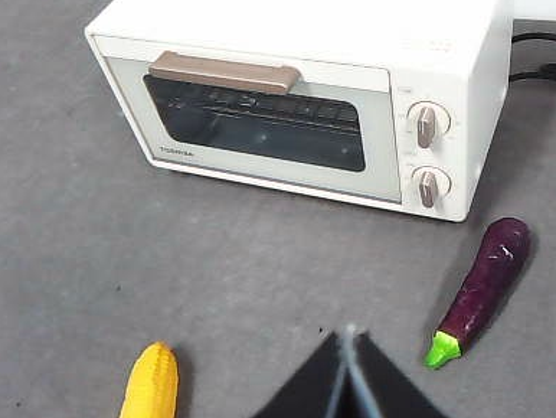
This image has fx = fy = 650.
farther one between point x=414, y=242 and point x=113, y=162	Point x=113, y=162.
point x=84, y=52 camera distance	98 cm.
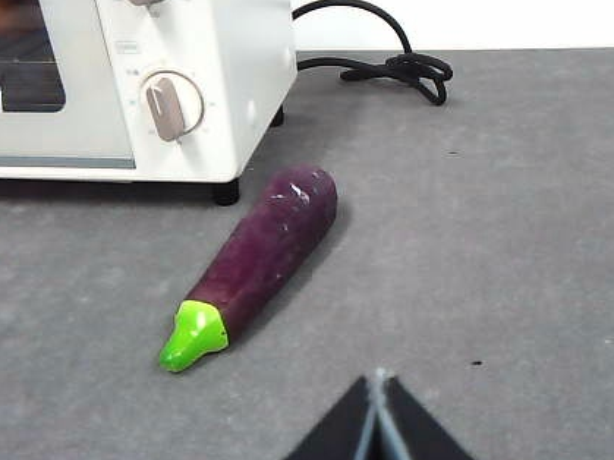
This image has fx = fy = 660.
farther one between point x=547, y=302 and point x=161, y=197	Point x=161, y=197.
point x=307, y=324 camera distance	34 cm.
